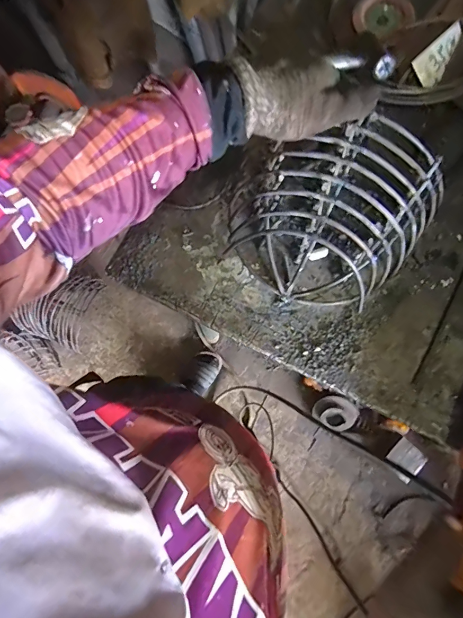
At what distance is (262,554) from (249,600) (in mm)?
34

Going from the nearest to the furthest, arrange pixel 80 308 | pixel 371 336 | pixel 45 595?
pixel 45 595, pixel 371 336, pixel 80 308

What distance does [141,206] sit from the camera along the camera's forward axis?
329 millimetres

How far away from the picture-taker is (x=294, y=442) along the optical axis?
1.270m

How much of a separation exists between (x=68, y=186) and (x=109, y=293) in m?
1.142

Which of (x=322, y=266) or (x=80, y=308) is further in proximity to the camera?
(x=80, y=308)

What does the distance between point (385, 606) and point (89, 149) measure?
39.7cm

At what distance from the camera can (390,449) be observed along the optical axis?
45.87 inches

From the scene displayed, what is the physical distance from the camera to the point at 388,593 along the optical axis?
28.1 cm

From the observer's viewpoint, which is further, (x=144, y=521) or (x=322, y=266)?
(x=322, y=266)

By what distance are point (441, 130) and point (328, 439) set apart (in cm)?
100.3

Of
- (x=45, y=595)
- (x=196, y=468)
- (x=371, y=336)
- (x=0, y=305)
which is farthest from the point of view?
(x=371, y=336)

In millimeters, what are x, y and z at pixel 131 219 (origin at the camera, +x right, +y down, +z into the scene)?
(-90, -81, 341)

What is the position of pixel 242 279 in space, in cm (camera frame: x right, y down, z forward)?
(1.4, -3.6, 45.4)

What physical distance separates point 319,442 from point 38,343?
0.990 metres

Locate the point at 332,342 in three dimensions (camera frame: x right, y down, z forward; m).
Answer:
(0.118, 0.039, 0.441)

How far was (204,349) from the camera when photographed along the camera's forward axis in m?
1.307

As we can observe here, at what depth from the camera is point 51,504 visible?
0.172m

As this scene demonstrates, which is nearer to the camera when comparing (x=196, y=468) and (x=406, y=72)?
(x=196, y=468)

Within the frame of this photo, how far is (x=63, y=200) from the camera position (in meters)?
0.273

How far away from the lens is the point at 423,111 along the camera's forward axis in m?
0.492

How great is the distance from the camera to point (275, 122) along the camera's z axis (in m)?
0.339

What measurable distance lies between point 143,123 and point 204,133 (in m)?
0.051
